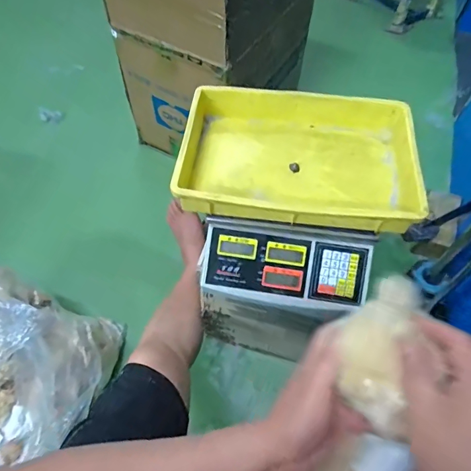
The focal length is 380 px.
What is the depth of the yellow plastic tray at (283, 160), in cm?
61.6
